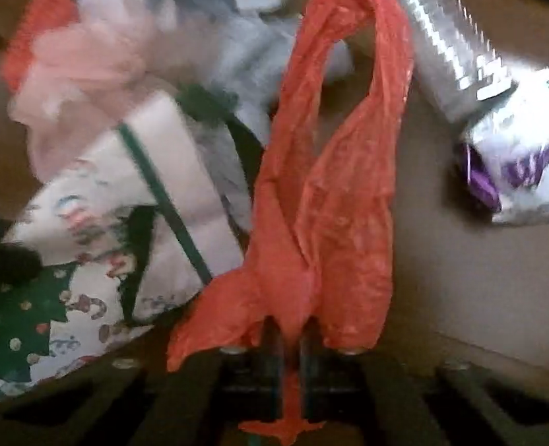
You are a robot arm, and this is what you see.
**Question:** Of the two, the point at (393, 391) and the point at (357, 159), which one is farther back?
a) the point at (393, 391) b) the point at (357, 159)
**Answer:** b)

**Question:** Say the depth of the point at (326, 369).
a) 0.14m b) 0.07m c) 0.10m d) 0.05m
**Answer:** c)

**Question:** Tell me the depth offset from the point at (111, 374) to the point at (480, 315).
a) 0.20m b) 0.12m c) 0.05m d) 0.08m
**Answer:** a)

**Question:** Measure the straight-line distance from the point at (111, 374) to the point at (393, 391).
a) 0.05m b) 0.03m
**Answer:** a)

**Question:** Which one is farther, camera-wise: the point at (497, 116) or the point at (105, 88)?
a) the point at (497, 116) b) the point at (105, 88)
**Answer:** b)

